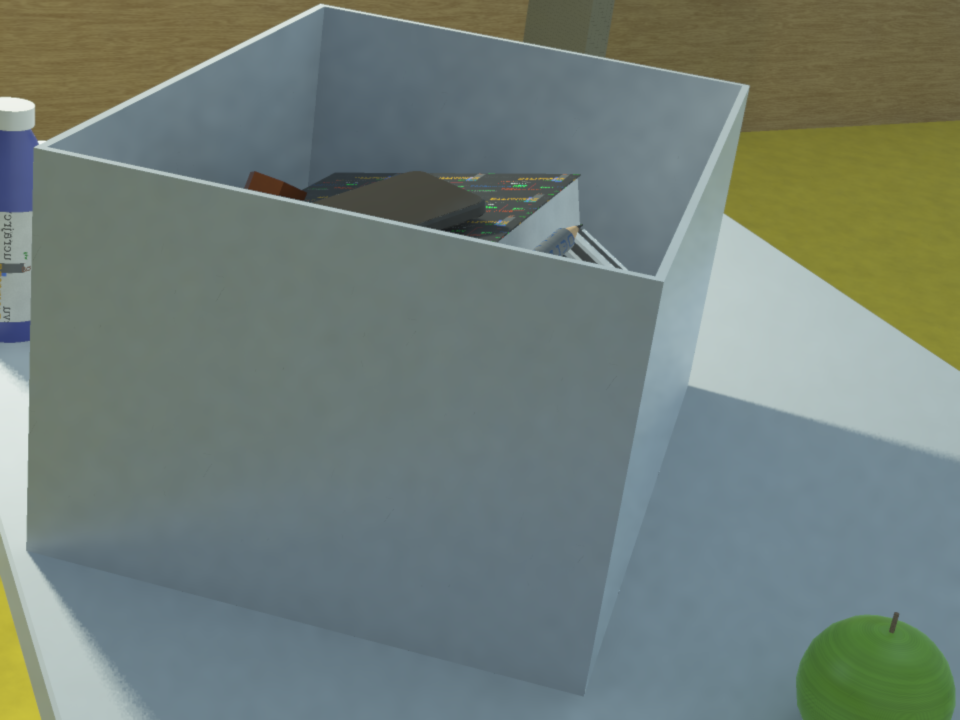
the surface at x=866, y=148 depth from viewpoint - 5.0 metres.
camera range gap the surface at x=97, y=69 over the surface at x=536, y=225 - 2.9 metres.
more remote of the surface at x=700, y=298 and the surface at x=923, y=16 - The surface at x=923, y=16.
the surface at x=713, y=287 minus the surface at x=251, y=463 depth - 0.6 metres.
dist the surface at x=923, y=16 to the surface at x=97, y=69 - 2.8 metres.
